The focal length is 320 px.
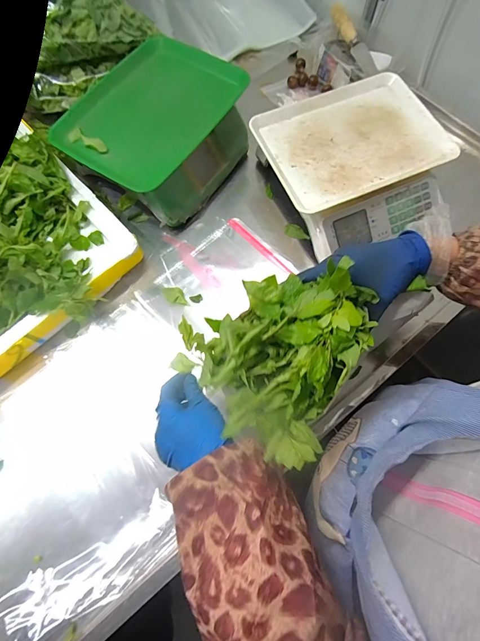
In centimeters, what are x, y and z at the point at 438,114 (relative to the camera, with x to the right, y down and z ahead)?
(39.2, -40.7, 62.6)

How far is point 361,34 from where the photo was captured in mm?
640

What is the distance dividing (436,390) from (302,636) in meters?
0.218

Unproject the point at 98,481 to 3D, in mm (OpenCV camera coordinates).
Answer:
(-194, 221, 435)

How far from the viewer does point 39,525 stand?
423 millimetres

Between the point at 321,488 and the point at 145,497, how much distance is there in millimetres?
236

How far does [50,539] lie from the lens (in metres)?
0.415

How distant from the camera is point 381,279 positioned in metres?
0.340

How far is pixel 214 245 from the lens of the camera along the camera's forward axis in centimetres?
55.4

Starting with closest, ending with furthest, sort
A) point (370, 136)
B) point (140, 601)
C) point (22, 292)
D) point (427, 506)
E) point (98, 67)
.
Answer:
point (427, 506) < point (140, 601) < point (22, 292) < point (370, 136) < point (98, 67)

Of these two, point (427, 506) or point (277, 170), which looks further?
point (277, 170)

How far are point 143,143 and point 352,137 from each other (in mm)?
344

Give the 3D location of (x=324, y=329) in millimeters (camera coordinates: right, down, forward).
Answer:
(77, 8, 289)

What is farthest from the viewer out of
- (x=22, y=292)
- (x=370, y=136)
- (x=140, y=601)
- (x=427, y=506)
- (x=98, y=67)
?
(x=98, y=67)

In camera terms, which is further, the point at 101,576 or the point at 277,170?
the point at 277,170

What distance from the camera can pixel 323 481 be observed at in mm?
355

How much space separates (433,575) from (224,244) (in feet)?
1.594

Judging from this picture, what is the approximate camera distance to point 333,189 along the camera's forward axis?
0.485 m

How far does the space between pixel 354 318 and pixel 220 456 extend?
171 millimetres

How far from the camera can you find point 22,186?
491 millimetres

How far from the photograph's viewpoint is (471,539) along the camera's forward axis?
0.177 metres

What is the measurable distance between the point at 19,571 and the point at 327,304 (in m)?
0.502

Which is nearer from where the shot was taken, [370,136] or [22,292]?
[22,292]
